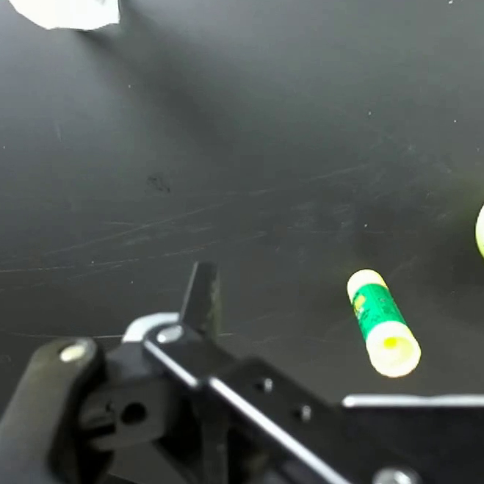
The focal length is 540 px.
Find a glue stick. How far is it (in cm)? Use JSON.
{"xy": [392, 347], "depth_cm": 34.9}
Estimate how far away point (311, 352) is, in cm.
46.3
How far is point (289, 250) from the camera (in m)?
0.438
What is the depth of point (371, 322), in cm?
35.6
